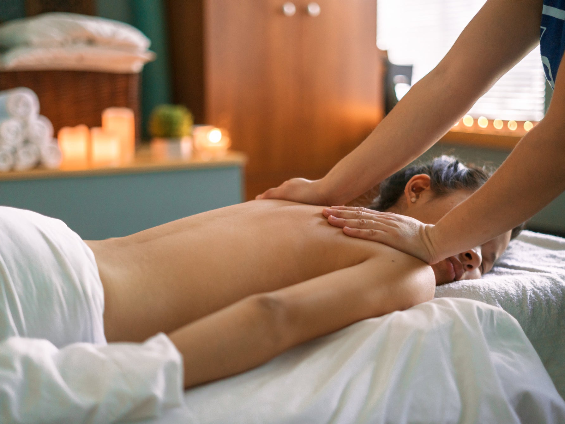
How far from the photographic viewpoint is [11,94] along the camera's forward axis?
216 cm

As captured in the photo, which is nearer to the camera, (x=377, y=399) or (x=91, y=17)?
(x=377, y=399)

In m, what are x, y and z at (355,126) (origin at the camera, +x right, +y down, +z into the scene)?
(0.43, -0.50, 3.28)

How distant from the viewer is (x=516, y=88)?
2.88 m

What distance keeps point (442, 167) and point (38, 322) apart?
945 mm

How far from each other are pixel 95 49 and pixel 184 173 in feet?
2.14

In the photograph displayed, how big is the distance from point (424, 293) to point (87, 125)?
2.03 meters

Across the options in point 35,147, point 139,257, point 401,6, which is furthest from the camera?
point 401,6

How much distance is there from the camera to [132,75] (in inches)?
106

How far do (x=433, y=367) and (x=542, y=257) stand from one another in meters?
0.76

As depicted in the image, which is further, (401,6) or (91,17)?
(401,6)

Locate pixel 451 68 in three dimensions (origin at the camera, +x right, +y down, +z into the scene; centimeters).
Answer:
(35, -30, 118)

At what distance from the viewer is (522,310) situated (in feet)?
3.68

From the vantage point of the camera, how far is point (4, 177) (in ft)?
7.06

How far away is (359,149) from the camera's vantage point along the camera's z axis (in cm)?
126

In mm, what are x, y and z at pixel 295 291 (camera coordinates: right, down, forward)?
(19, 119, 842)

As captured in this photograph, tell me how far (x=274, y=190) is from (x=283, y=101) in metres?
1.79

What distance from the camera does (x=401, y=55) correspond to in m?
3.55

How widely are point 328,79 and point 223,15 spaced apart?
70 centimetres

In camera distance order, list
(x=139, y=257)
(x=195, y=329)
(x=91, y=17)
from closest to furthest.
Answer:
(x=195, y=329) → (x=139, y=257) → (x=91, y=17)

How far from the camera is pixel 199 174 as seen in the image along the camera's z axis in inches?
101

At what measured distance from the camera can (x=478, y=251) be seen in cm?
125

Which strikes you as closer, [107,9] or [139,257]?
[139,257]
